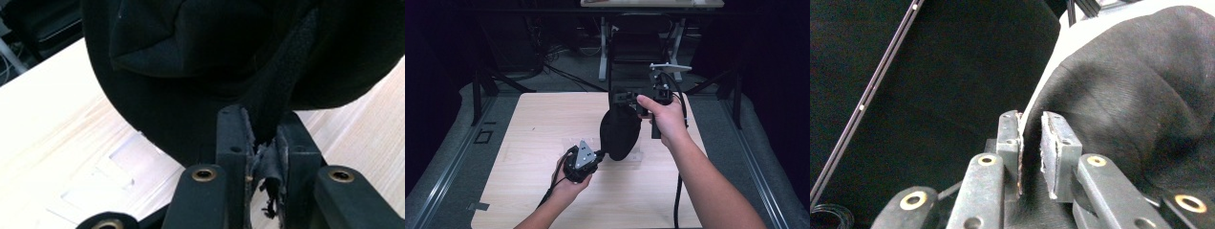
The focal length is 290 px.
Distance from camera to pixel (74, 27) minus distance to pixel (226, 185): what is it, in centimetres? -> 108cm farther.
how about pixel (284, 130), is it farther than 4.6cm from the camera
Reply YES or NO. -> YES
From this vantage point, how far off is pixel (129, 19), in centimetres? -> Looks like 16cm.
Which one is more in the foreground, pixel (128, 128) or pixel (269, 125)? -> Pixel (269, 125) is in front.
